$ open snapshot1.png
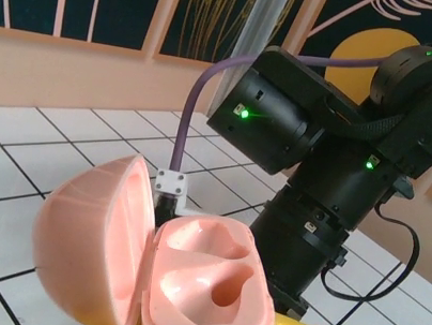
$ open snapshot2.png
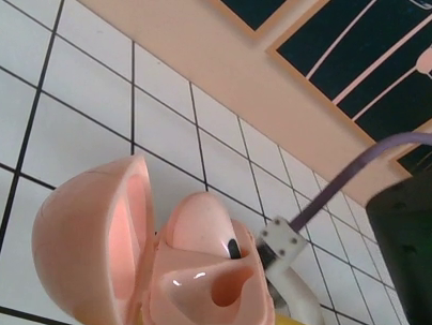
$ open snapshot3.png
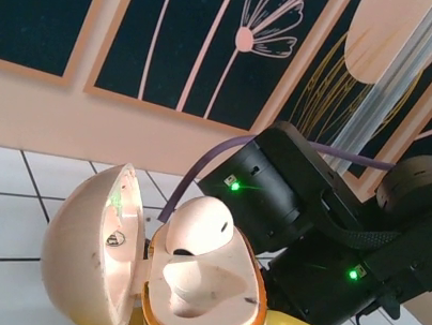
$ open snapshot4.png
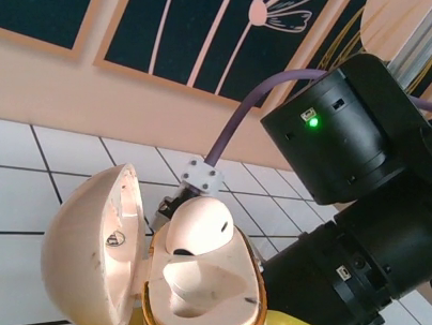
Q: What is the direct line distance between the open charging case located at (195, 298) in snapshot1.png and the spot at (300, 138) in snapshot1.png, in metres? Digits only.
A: 0.209
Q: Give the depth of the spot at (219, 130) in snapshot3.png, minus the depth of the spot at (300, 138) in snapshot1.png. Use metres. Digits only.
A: 0.450
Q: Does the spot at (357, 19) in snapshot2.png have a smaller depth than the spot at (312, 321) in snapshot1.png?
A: nope
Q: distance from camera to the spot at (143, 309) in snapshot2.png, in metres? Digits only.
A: 0.064
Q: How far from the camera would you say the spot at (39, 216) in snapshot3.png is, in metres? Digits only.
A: 0.450
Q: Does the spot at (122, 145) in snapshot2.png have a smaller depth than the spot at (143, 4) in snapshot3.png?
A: yep
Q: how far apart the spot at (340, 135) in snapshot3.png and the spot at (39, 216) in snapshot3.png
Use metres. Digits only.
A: 0.667
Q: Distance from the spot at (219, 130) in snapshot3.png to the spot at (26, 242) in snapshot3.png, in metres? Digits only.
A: 0.391
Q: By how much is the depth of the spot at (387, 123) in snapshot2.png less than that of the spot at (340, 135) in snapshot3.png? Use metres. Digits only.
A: 0.195
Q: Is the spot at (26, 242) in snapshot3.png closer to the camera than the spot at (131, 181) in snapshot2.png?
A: nope
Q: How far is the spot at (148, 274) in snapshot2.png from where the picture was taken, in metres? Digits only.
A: 0.075
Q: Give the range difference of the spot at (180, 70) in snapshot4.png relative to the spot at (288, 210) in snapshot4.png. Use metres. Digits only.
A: -0.126
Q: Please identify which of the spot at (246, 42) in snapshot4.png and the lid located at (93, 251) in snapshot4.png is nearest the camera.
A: lid located at (93, 251) in snapshot4.png
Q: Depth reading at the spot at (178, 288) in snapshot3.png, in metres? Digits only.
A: 0.080
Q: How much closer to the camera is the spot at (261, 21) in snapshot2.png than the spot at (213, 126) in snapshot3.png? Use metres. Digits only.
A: 0.139
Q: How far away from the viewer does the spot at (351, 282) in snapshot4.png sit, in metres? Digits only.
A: 0.219
